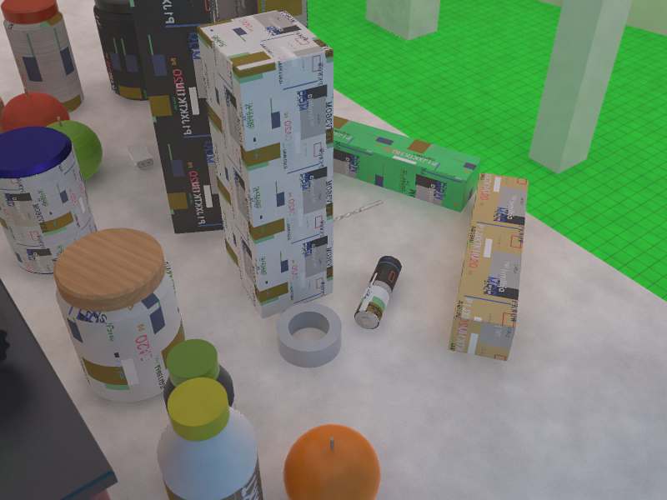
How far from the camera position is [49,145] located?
55.8cm

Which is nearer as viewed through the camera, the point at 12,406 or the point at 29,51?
the point at 12,406

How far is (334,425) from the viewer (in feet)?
1.404

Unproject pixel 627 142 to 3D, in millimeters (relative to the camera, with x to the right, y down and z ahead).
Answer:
(985, -362, 2295)

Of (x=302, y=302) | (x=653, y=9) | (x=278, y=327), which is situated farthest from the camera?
(x=653, y=9)

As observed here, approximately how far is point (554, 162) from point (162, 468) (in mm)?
1981

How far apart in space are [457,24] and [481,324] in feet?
9.041

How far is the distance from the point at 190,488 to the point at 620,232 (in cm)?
182.4

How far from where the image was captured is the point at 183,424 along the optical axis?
13.21 inches

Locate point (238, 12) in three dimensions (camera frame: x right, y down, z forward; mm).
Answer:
(-102, -256, 736)

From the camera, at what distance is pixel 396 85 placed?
2.593m

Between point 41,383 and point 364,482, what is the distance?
0.212 metres

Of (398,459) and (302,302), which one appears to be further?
(302,302)

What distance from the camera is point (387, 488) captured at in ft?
1.473

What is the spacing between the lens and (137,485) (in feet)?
1.477

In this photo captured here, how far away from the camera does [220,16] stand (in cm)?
80.9

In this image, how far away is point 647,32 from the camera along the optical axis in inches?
116.80

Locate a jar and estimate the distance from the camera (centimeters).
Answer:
(42, 49), 75.2 centimeters
